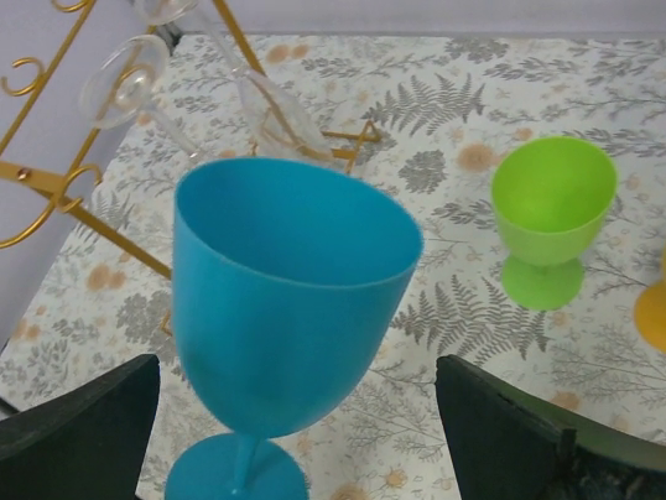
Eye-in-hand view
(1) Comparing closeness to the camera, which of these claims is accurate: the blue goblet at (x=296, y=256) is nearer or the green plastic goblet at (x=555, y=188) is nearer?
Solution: the blue goblet is nearer
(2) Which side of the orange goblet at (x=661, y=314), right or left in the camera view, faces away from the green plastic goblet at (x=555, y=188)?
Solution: right
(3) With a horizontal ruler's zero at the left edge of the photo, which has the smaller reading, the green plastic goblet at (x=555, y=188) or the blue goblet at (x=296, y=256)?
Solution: the blue goblet
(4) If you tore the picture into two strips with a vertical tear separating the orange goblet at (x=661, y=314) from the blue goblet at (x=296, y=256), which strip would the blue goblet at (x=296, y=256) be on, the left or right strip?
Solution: left
